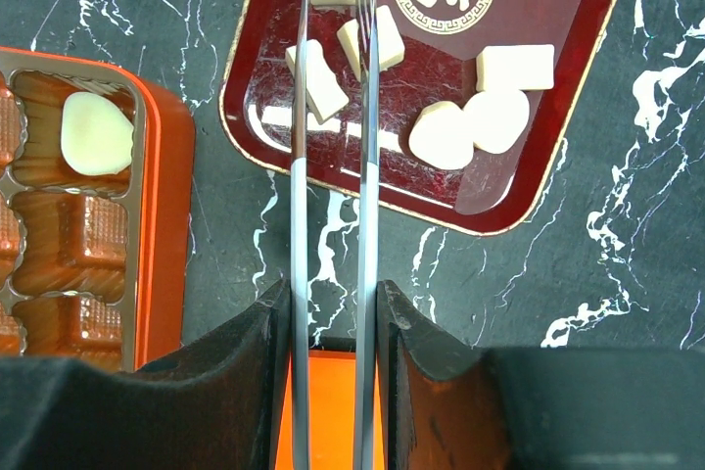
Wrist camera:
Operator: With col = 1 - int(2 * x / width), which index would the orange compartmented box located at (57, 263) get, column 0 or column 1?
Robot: Column 1.
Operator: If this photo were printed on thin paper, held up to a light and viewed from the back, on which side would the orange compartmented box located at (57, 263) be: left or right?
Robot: Right.
